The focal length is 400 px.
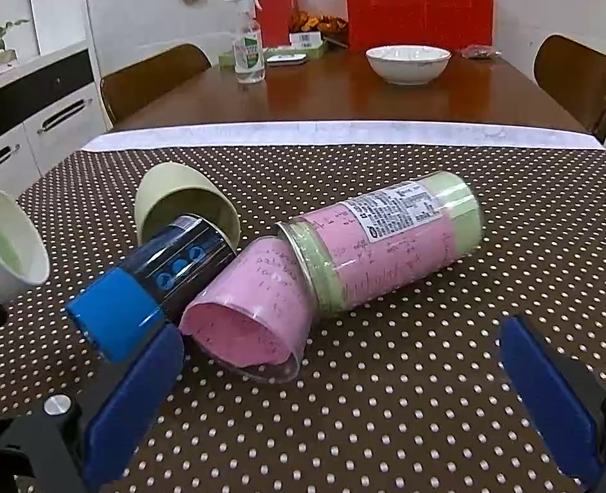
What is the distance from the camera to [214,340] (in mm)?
227

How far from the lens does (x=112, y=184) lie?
0.469m

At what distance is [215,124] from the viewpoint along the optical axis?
23.41 inches

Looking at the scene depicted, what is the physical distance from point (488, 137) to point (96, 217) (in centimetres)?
48.7

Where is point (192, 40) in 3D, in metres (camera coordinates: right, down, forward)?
(-0.418, -0.735, 1.264)

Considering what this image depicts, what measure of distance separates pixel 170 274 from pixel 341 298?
0.335 feet

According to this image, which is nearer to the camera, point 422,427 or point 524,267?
point 422,427

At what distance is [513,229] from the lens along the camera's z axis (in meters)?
0.308

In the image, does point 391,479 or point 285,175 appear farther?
point 285,175

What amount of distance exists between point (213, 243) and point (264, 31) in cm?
104.2

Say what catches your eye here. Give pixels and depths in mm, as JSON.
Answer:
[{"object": "bowl", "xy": [408, 63], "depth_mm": 636}, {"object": "blue cap", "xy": [115, 313], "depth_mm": 202}, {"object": "pink cup", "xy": [256, 313], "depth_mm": 192}, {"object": "green cup", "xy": [185, 211], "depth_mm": 279}]

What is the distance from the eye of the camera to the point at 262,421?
20.7 centimetres

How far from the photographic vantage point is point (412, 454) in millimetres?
179

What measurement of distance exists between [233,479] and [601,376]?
0.221 meters

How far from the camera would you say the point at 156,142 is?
0.569 meters

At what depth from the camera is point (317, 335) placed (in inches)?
9.96

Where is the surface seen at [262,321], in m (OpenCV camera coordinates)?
(-0.020, 0.037, 0.191)
